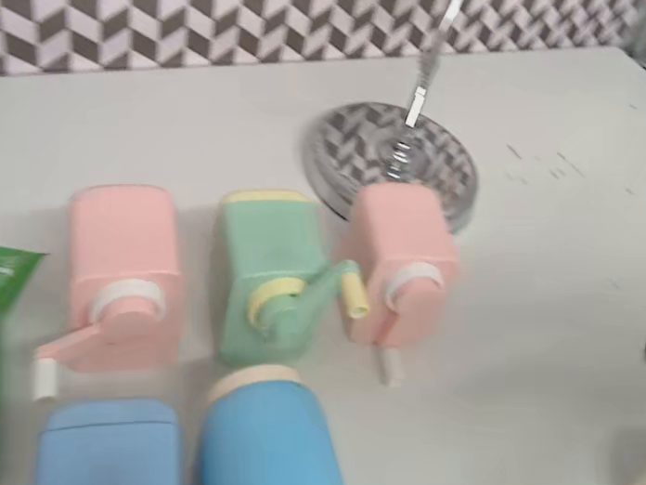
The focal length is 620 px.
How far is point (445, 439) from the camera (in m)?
0.367
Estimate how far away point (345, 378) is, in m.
0.380
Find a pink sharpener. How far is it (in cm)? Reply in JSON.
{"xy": [128, 290], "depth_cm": 30.8}
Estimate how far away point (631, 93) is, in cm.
74.2
